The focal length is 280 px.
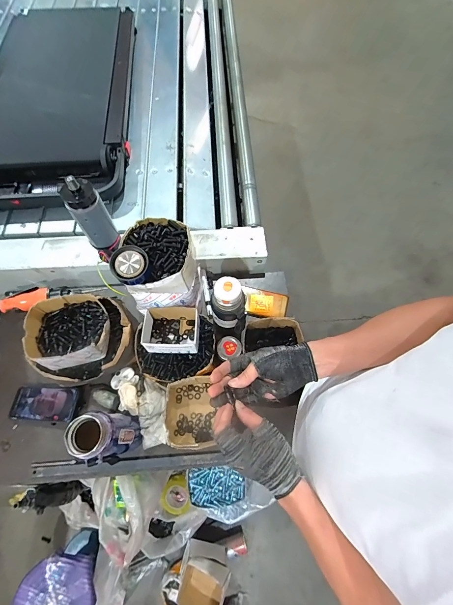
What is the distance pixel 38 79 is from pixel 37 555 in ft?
5.90

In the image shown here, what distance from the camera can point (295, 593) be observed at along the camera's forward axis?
40.97 inches

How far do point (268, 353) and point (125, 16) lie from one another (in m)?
1.63

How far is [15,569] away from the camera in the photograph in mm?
1156

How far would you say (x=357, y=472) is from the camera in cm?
31.6

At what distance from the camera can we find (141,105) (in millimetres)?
1053

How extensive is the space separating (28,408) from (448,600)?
2.611 ft

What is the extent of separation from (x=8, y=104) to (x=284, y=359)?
4.286 ft

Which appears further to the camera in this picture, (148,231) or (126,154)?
(126,154)

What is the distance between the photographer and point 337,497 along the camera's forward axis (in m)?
0.34

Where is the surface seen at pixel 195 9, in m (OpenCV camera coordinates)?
(-0.156, -1.483, 1.441)

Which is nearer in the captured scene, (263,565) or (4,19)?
(263,565)

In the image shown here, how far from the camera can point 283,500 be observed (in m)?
0.39

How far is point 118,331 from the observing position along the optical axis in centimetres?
71.0

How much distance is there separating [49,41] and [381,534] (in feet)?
5.98

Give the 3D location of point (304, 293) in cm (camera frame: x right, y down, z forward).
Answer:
(42.8, -4.7, 155.4)

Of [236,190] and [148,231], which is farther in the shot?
[236,190]

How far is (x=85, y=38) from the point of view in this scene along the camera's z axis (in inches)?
48.21

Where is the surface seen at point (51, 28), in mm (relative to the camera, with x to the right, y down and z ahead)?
(-720, -1129, 1172)

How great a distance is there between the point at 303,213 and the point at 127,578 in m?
1.82

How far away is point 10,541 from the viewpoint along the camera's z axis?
1.13 metres

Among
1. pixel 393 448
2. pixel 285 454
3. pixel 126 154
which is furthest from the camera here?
pixel 126 154

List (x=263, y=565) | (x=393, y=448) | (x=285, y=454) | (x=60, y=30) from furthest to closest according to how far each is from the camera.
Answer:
1. (x=60, y=30)
2. (x=263, y=565)
3. (x=285, y=454)
4. (x=393, y=448)
